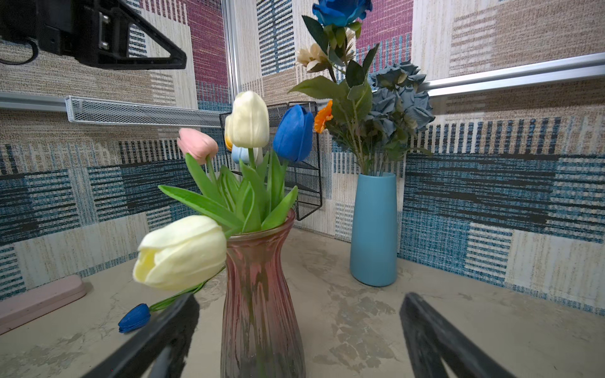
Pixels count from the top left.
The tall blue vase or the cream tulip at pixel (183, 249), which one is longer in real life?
the tall blue vase
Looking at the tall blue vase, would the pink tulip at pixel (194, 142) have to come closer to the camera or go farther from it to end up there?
farther
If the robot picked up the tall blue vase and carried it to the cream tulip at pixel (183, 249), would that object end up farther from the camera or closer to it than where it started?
closer
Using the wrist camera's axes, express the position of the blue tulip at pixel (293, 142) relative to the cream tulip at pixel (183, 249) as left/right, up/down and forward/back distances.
right by 0.050m, up by 0.062m, forward by 0.073m
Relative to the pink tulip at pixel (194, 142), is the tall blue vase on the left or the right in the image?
right
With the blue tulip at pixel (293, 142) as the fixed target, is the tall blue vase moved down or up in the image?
up
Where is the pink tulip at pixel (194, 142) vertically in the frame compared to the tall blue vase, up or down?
up
